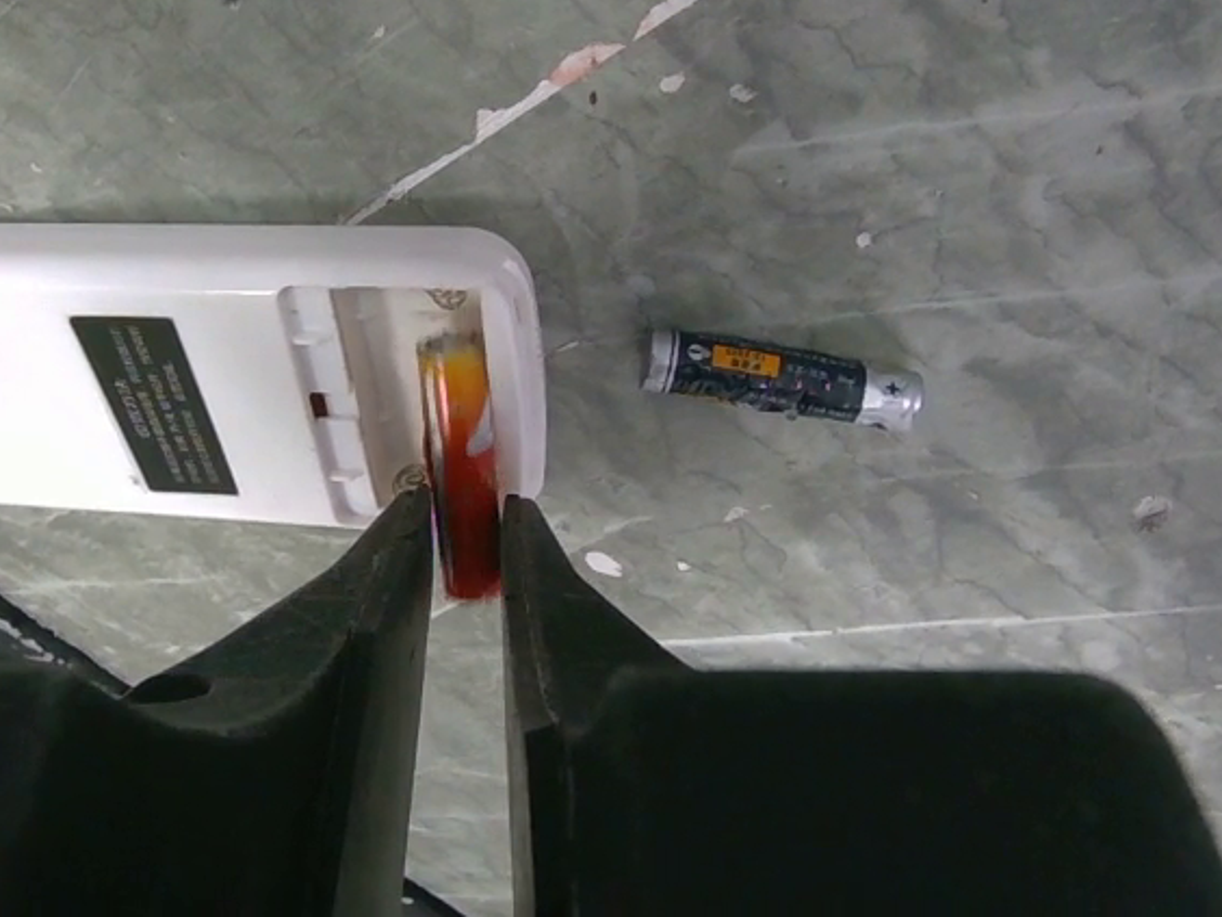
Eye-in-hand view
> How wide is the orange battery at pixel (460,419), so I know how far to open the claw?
1.0 cm
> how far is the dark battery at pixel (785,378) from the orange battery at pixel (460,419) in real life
About 5.0 cm, straight-line.
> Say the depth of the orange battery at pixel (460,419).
Roughly 13.4 cm from the viewpoint.
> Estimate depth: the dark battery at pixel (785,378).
Approximately 14.2 cm.
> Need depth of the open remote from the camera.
The open remote sits about 15.0 cm away.
